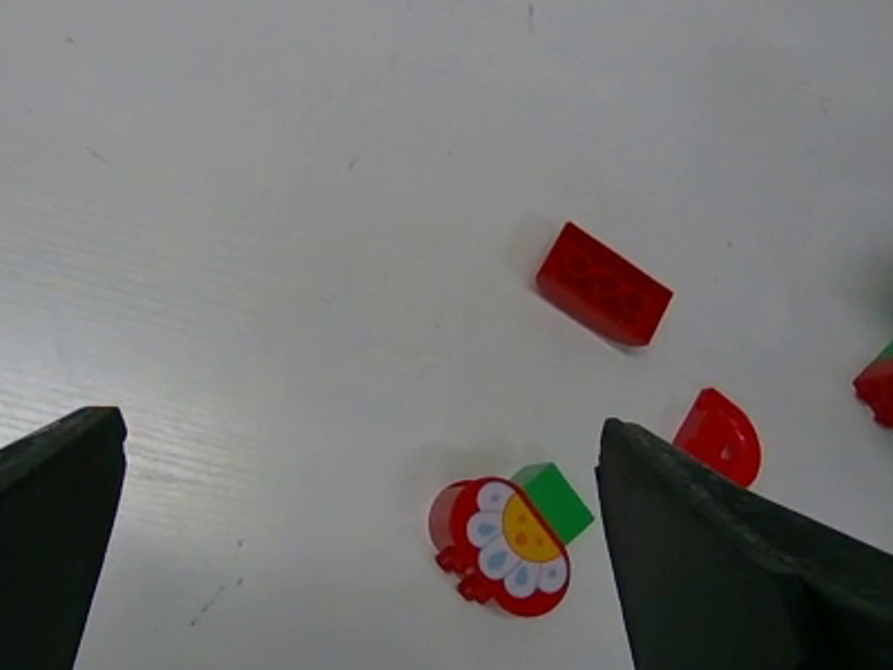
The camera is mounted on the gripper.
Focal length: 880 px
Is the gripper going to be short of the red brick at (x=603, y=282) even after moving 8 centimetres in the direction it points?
yes
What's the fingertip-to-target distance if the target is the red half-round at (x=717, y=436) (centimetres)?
32.1 centimetres
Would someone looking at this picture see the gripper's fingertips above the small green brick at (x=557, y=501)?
yes
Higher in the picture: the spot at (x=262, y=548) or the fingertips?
the fingertips
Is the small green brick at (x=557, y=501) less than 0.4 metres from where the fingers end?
yes
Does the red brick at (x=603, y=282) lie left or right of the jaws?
right
